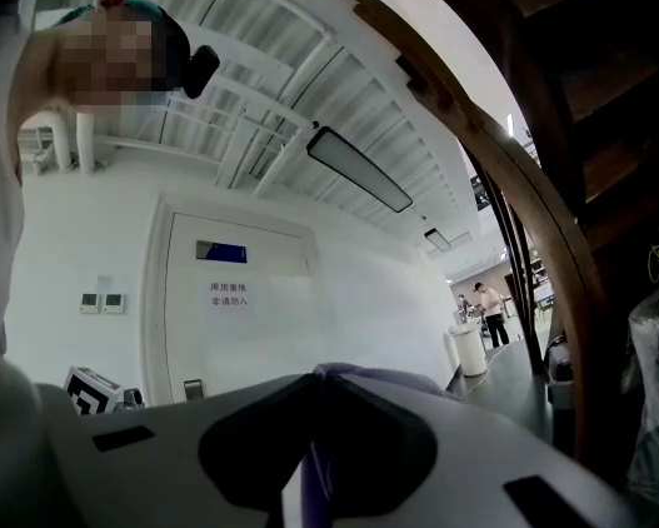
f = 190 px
Input: I'm checking: the spot at pixel column 183, row 283 further than 0.5 metres from the camera?
Output: yes
Input: I'm checking: the spot at pixel column 459, row 365 further than 2 metres from the camera?
Output: yes
Input: I'm checking: the spot at pixel column 379, row 358 further than 3 metres from the camera?
Output: no
Input: I'm checking: the spot at pixel column 314, row 305 further than 0.56 metres from the camera?
Output: yes
Input: I'm checking: the spot at pixel column 224, row 300 further than 0.47 metres from the camera?
Output: yes
